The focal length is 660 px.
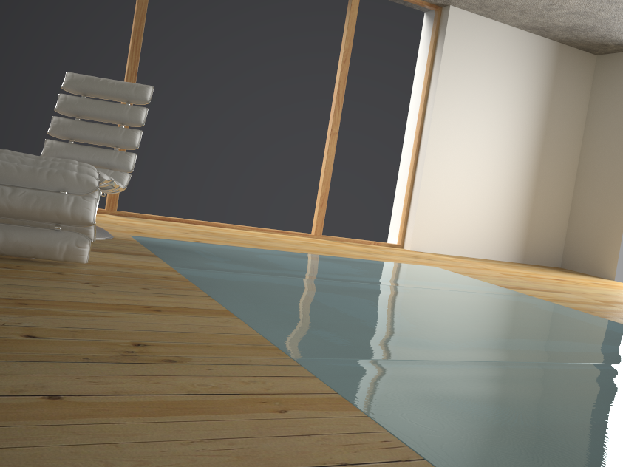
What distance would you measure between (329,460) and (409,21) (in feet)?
18.7

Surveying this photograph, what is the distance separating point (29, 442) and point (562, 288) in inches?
185

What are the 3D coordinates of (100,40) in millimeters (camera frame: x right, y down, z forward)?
(-1648, -1515, 5135)

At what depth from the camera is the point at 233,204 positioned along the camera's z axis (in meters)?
5.79

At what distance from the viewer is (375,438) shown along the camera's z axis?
1.41 meters

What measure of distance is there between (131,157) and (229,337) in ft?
7.72

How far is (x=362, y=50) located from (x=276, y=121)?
3.64 feet

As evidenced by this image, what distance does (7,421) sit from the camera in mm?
1222

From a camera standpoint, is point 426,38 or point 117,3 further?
point 426,38

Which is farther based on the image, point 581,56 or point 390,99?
point 581,56

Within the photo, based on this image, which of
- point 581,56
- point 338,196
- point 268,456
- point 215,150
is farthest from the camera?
point 581,56

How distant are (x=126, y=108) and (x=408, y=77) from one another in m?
3.17

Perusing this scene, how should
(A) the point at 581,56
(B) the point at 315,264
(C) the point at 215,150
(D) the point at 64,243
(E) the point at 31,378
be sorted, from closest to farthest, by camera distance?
(E) the point at 31,378 → (D) the point at 64,243 → (B) the point at 315,264 → (C) the point at 215,150 → (A) the point at 581,56

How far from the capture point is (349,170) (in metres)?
6.24

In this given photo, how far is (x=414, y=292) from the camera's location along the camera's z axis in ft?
12.0

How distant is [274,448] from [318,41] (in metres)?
5.13

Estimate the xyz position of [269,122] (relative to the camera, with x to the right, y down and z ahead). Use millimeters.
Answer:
(-375, -993, 5826)

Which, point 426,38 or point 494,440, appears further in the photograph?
point 426,38

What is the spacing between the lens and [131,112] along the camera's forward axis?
164 inches

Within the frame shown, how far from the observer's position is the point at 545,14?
6087 millimetres

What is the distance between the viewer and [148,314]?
219 cm

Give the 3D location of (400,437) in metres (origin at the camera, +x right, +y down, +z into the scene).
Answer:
(0.19, 0.44, 1.43)

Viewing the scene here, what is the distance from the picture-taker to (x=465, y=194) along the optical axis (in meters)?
6.69
